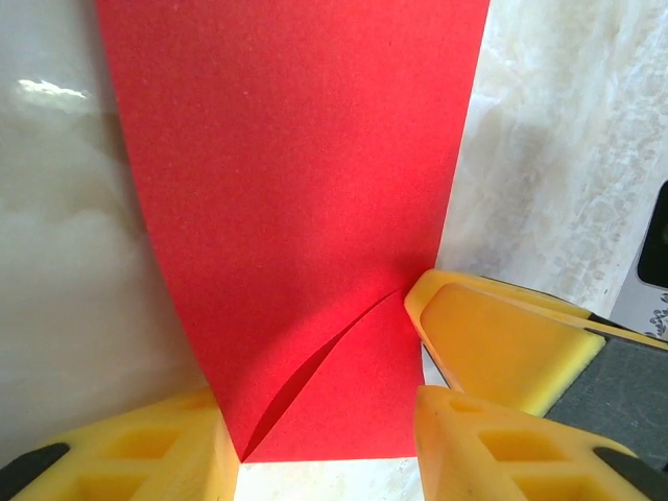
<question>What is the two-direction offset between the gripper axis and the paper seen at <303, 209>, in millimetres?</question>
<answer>6 to the left; 40 up</answer>
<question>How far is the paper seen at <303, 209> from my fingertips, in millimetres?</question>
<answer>45</answer>
